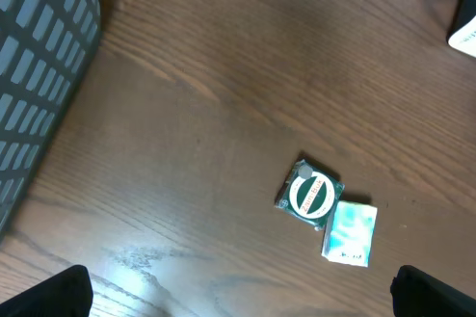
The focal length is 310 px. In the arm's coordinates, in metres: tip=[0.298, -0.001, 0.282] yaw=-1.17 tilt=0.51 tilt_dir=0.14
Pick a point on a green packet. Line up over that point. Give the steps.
Green packet: at (308, 196)
Going straight down, the gripper lands at: (204, 209)
Offset right in the image ≈ 0.123 m
Offset up in the image ≈ 0.019 m
Image right, in the arm's axes = (cos(yaw), sin(yaw)) = (cos(-1.17), sin(-1.17)) = (0.390, -0.921)
Image up, in the arm's axes = (-sin(yaw), cos(yaw)) = (0.921, 0.390)
Move = offset right × image right + offset up × image up = 0.123 × (0.390, -0.921) + 0.019 × (0.921, 0.390) = (0.065, -0.106) m
Target = tip + move = (0.298, -0.001) + (0.065, -0.106) = (0.363, -0.107) m
Distance to move = √(0.065² + (-0.106)²) = 0.124 m
Lined up already (within 0.02 m)? 0.124 ≥ 0.02, so no
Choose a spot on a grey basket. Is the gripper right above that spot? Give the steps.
Grey basket: at (13, 47)
Going straight down, the gripper lands at: (204, 209)
Offset right in the image ≈ -0.139 m
Offset up in the image ≈ 0.123 m
Image right, in the arm's axes = (cos(yaw), sin(yaw)) = (cos(-1.17), sin(-1.17)) = (0.390, -0.921)
Image up, in the arm's axes = (-sin(yaw), cos(yaw)) = (0.921, 0.390)
Move = offset right × image right + offset up × image up = -0.139 × (0.390, -0.921) + 0.123 × (0.921, 0.390) = (0.059, 0.176) m
Target = tip + move = (0.298, -0.001) + (0.059, 0.176) = (0.357, 0.175) m
Distance to move = √(0.059² + 0.176²) = 0.186 m
Lined up (within 0.02 m)? 0.186 ≥ 0.02, so no
